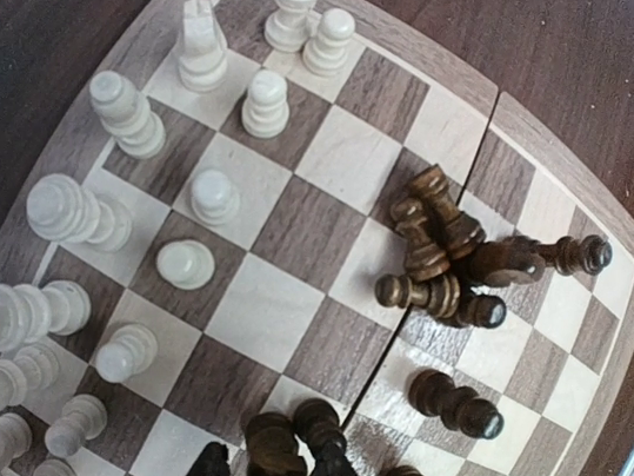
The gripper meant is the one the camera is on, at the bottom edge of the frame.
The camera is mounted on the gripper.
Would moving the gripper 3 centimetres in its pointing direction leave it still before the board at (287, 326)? yep
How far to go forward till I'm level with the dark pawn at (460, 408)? roughly 1.2 centimetres
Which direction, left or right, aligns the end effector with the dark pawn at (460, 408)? right
